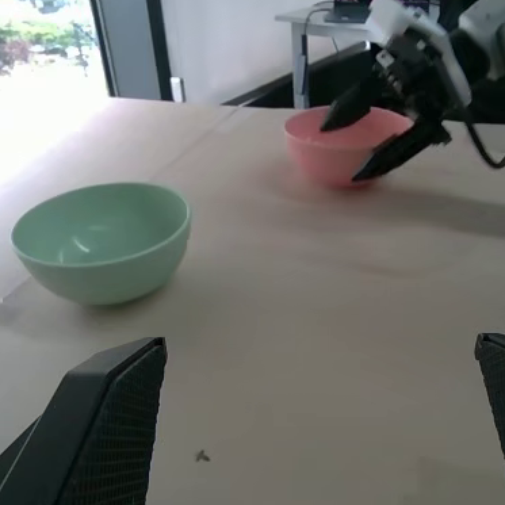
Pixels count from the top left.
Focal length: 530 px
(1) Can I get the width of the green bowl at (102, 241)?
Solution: About 125 mm.
